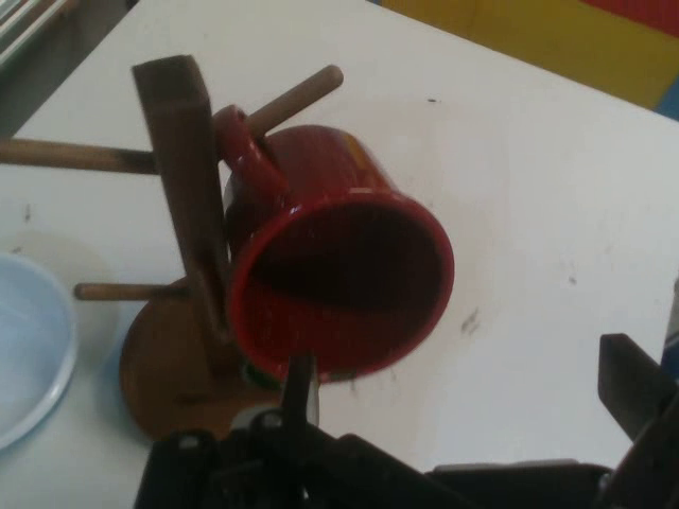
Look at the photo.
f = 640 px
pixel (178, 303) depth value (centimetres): 50.5
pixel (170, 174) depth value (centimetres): 25.4
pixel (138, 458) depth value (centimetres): 46.2
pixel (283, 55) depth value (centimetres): 66.8
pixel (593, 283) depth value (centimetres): 57.4
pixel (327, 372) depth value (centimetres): 30.1
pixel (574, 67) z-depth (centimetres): 101.7
